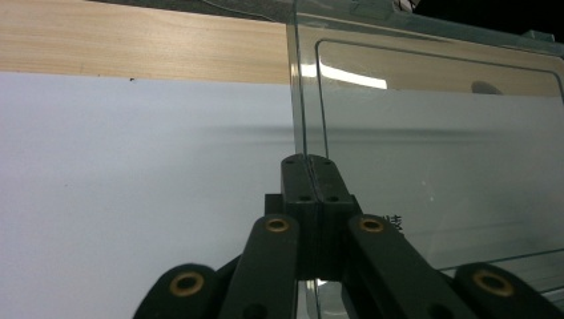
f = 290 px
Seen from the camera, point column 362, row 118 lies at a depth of 19.3 cm.
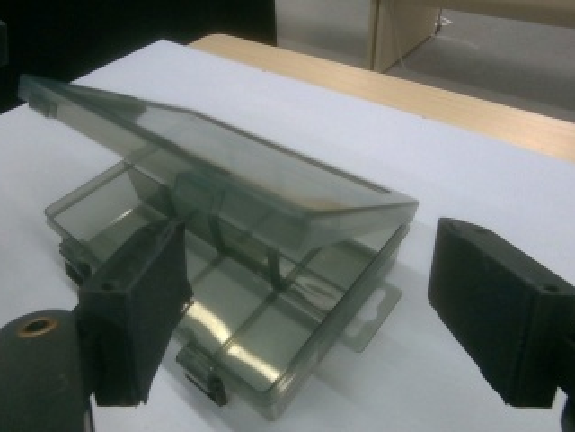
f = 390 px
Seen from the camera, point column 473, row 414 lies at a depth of 19.1 cm.
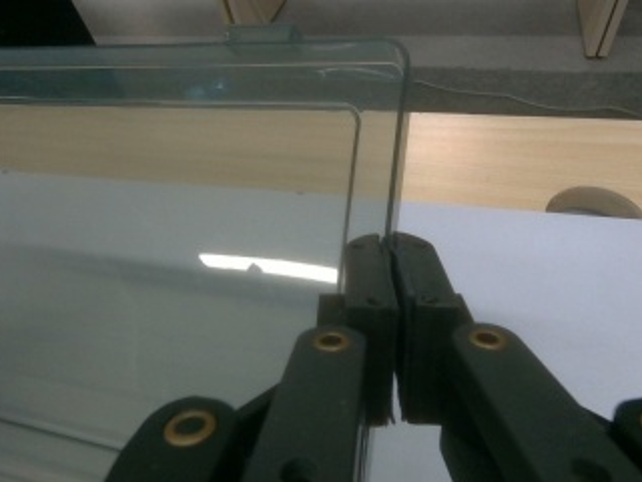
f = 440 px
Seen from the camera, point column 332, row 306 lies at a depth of 8.4 cm.
